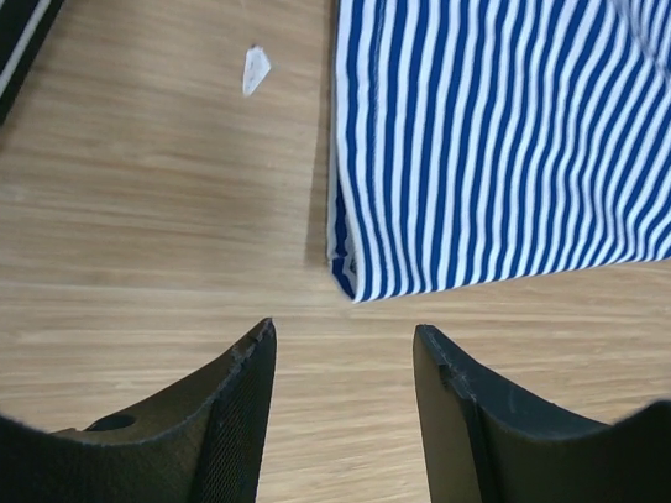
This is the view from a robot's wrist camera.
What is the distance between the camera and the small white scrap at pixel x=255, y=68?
That's 17.4 cm.
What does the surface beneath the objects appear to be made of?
The surface appears to be made of wood or a wood-effect material.
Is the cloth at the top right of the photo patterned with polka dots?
No, the cloth is patterned with stripes.
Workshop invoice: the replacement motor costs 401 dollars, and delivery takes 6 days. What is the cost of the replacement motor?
The replacement motor costs 401 dollars.
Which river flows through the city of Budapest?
The Danube
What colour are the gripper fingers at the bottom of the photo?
Black
